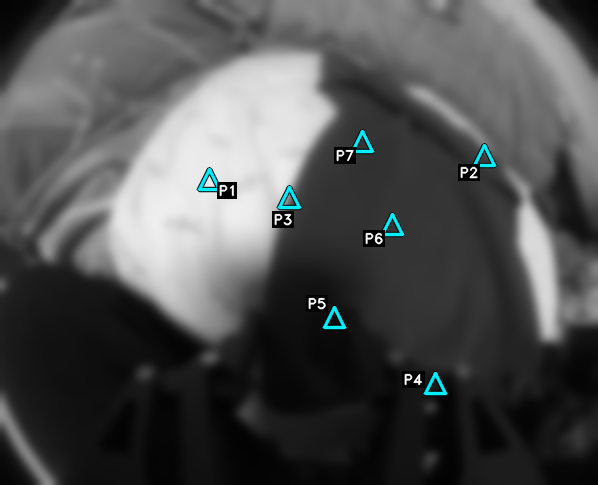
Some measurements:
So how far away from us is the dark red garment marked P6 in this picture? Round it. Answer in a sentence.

Relative to the camera, the dark red garment marked P6 sits at a depth of 14cm.

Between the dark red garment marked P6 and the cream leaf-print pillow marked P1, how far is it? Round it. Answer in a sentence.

As the crow flies, the cream leaf-print pillow marked P1 to the dark red garment marked P6 is 11cm.

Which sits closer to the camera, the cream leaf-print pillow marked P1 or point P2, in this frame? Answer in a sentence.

When the cream leaf-print pillow marked P1 and point P2 are compared by distance to the camera, the closer is the cream leaf-print pillow marked P1.

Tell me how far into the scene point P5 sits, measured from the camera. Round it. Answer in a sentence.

Point P5 is at a depth of 11cm.

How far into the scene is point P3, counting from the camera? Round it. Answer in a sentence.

Point P3 has a depth from the camera of 13cm.

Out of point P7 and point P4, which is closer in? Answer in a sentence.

Point P7 and point P4 differ in depth, and the closer of them is point P4.

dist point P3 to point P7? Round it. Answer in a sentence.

The direct distance between point P3 and point P7 works out to 8cm.

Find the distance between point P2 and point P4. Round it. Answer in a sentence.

In the real scene, point P2 and point P4 are separated by 37cm, point to point.

